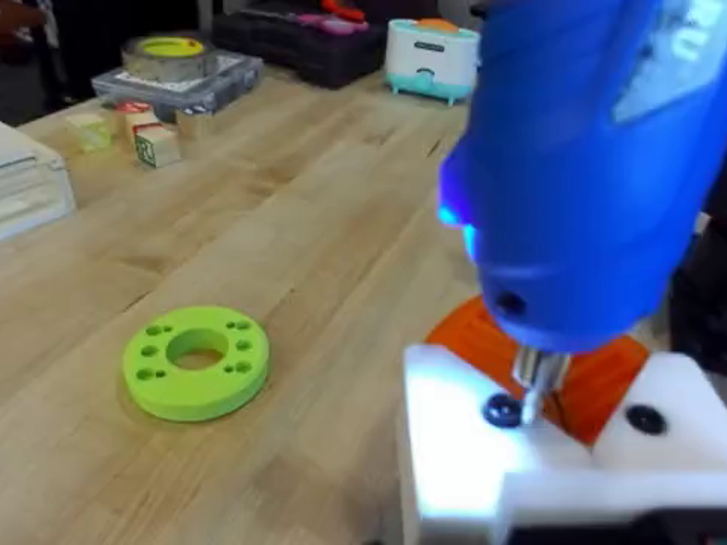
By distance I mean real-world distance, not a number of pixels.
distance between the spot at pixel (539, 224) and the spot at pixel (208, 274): 15 inches
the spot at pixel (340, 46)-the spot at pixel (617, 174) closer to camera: The spot at pixel (617, 174)
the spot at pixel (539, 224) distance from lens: 4 inches
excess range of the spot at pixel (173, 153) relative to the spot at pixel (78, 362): 9 inches
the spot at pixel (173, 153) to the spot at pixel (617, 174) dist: 22 inches
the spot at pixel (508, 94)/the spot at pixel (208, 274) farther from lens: The spot at pixel (208, 274)
